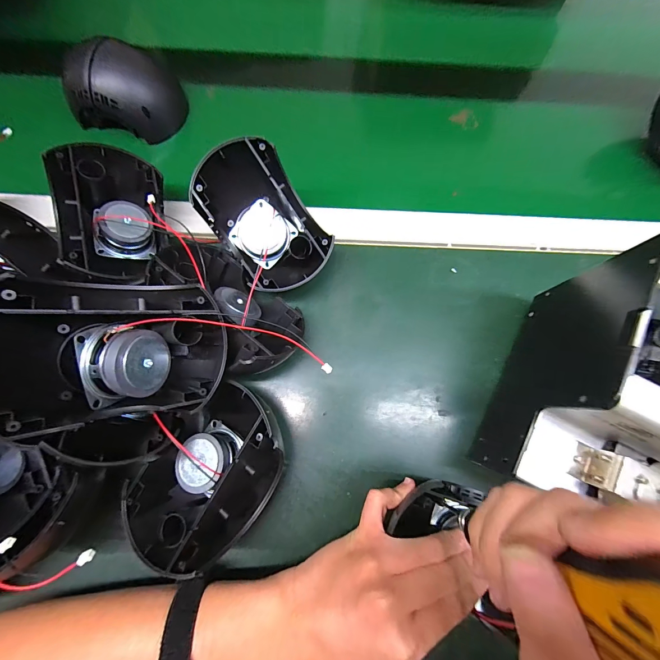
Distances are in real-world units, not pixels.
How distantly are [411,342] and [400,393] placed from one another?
0.053 m

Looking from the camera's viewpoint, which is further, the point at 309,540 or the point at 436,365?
the point at 436,365

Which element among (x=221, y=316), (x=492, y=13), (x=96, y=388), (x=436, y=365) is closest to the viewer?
(x=96, y=388)

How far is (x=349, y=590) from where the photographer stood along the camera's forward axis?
20.5 cm

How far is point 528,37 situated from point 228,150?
0.678 meters

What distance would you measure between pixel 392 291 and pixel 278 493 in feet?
0.741

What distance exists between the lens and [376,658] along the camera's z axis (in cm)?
18.7

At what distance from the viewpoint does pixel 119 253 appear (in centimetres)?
31.4

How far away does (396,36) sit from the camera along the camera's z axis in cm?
64.6

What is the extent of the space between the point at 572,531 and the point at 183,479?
0.814 feet

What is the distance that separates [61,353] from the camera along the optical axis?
0.205 metres

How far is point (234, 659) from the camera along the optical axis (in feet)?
0.690

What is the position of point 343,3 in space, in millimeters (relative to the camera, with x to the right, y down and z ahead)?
(24, -602, 598)

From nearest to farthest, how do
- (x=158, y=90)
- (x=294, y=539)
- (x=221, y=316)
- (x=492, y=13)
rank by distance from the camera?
(x=221, y=316), (x=294, y=539), (x=158, y=90), (x=492, y=13)

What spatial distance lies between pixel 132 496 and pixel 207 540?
0.067 m

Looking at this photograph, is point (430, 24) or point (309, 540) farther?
point (430, 24)

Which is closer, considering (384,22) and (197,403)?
(197,403)

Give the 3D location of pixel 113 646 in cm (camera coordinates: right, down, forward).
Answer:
(-17.1, 25.0, 25.6)

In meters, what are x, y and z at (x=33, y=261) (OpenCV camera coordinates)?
(-0.272, -0.063, 0.298)

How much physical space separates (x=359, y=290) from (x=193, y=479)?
9.10 inches

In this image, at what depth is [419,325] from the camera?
13.26 inches

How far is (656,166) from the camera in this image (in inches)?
16.14

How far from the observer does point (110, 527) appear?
0.274 metres
